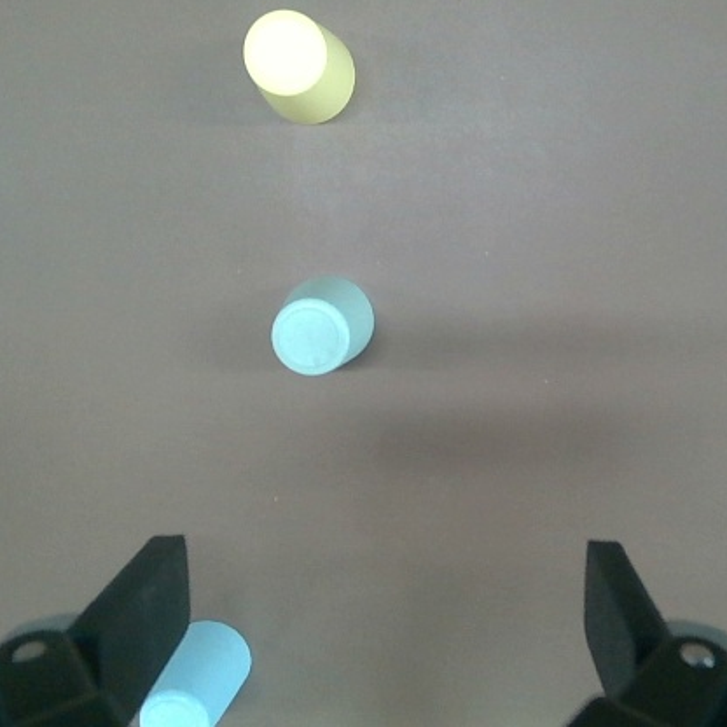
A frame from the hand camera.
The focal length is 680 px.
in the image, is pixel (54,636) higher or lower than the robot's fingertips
lower
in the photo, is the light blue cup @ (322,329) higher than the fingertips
yes
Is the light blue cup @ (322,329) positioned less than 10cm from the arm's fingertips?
no
